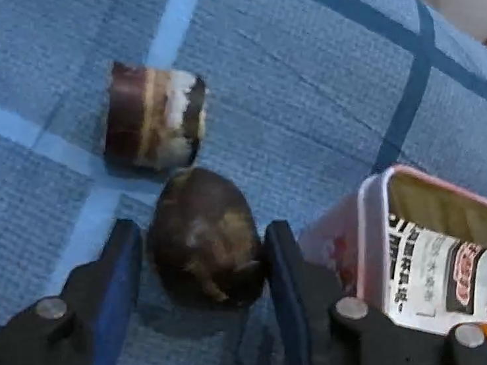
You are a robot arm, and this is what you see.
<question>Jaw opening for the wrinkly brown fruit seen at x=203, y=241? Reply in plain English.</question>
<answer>In reality, the wrinkly brown fruit seen at x=203, y=241 is 30 mm wide.</answer>
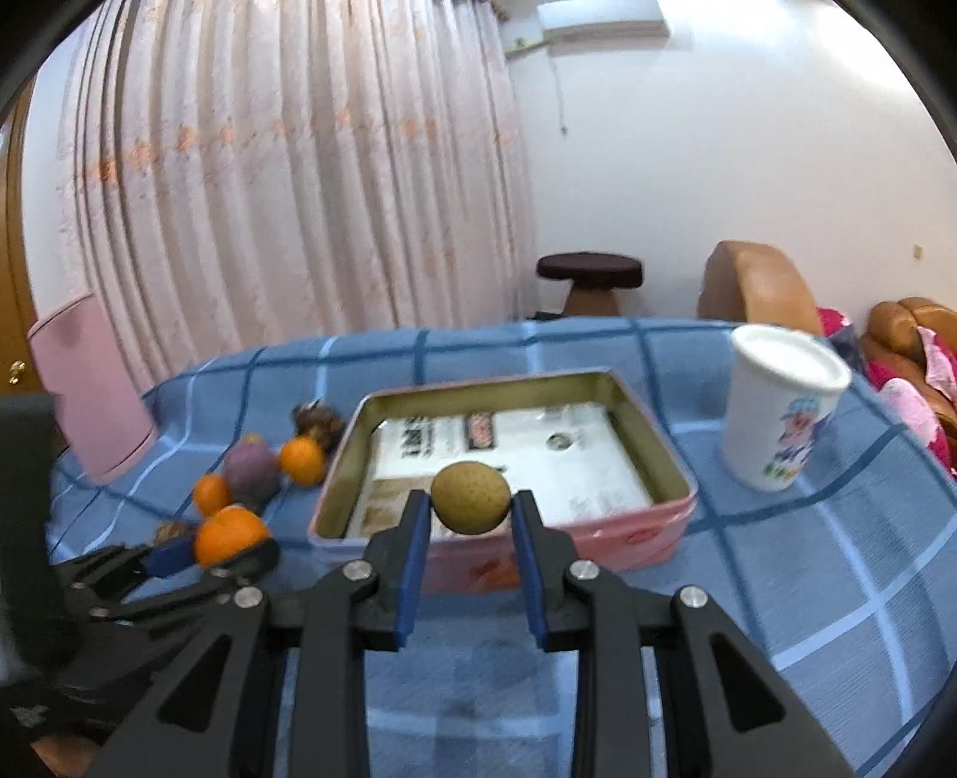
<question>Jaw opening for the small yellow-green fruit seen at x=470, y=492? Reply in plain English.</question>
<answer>In reality, the small yellow-green fruit seen at x=470, y=492 is 27 mm wide.</answer>
